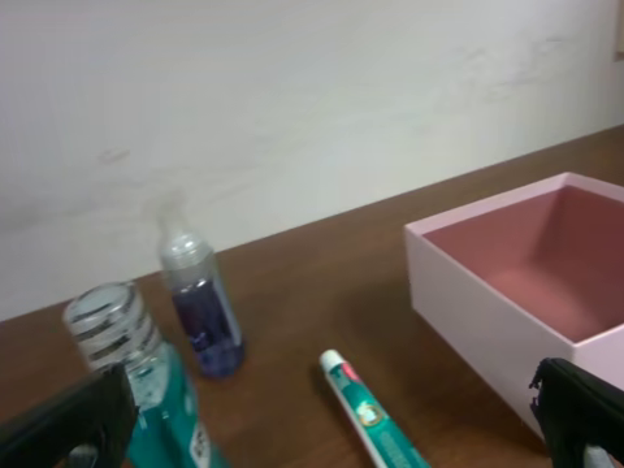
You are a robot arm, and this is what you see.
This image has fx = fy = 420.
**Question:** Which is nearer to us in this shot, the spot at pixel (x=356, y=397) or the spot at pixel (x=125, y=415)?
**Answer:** spot at pixel (x=125, y=415)

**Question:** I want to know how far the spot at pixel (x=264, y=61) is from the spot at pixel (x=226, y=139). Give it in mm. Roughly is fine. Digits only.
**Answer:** 115

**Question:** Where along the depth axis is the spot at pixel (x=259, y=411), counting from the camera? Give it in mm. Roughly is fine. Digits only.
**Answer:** 340

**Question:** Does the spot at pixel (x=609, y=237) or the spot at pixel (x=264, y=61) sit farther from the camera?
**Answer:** spot at pixel (x=264, y=61)

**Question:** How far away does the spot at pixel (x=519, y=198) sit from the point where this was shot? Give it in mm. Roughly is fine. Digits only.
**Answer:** 400

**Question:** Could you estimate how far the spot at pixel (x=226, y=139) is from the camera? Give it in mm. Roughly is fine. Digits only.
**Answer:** 584

